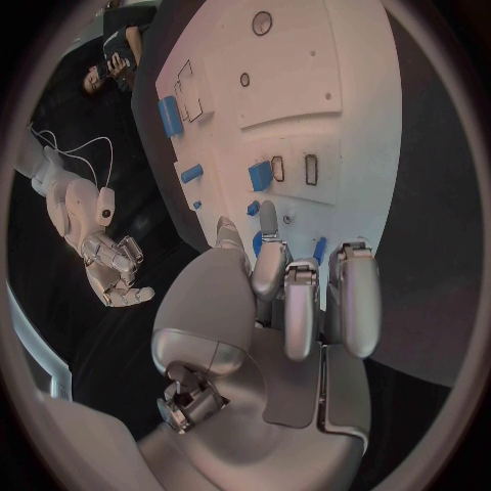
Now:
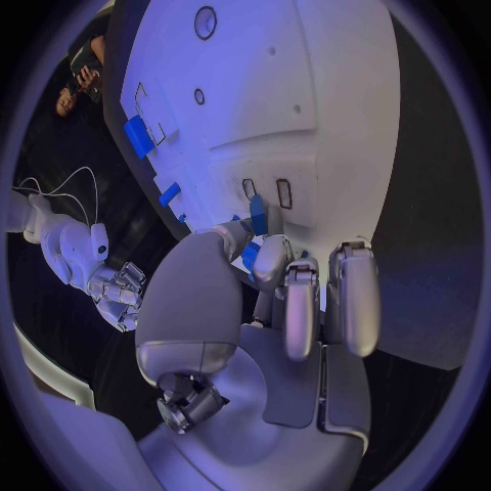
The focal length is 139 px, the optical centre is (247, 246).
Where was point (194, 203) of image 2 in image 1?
[214, 187]
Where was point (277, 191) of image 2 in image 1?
[305, 167]
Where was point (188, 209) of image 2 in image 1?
[206, 193]
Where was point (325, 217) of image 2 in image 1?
[346, 195]
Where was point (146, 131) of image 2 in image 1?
[179, 111]
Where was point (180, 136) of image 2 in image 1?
[214, 118]
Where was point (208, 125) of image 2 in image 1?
[248, 104]
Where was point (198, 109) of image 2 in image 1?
[241, 91]
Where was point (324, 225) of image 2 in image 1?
[344, 204]
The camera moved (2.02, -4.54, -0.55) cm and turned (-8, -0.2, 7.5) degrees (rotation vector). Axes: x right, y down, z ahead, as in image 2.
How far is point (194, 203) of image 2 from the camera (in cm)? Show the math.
Same point in image 1: (214, 187)
Lens distortion: too large to triangulate
Depth ≈ 22.0 cm
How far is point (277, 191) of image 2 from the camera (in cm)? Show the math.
Same point in image 1: (305, 167)
Lens distortion: too large to triangulate
Depth ≈ 11.4 cm
